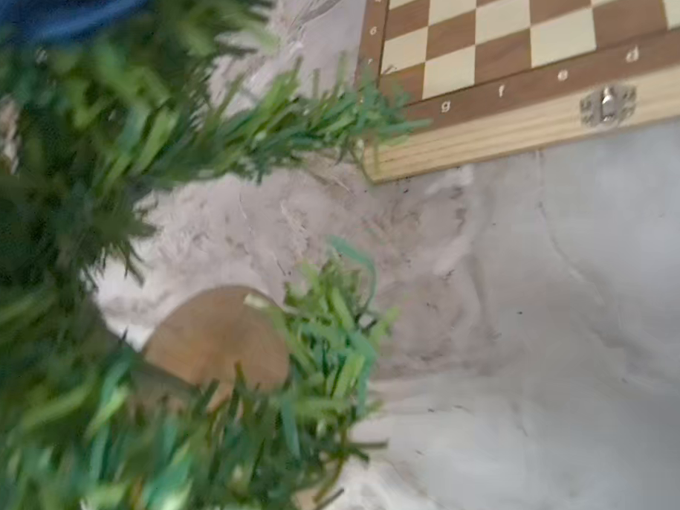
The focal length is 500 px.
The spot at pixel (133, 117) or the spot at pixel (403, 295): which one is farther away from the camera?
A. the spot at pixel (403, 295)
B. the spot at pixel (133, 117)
A

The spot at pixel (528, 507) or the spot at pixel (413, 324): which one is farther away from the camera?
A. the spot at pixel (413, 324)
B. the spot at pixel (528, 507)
A

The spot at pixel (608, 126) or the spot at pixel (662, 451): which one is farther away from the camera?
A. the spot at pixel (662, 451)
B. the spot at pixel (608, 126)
B

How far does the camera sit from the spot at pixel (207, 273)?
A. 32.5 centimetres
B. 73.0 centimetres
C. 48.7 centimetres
A

